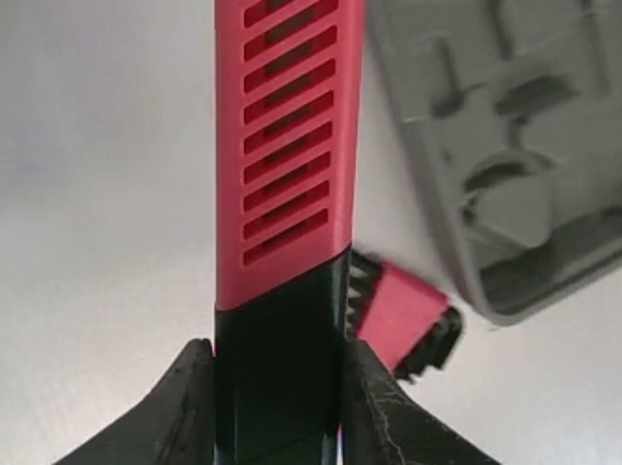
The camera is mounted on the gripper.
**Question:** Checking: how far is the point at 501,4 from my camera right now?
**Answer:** From where the picture was taken, the point at 501,4 is about 230 mm away.

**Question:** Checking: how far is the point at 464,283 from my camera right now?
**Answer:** From where the picture was taken, the point at 464,283 is about 239 mm away.

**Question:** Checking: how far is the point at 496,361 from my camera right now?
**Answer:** From where the picture was taken, the point at 496,361 is about 270 mm away.

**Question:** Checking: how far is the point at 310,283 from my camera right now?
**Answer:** From where the picture was taken, the point at 310,283 is about 127 mm away.

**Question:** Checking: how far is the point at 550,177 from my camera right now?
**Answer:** From where the picture was taken, the point at 550,177 is about 255 mm away.

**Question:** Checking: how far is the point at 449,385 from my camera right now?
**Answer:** From where the picture was taken, the point at 449,385 is about 264 mm away.

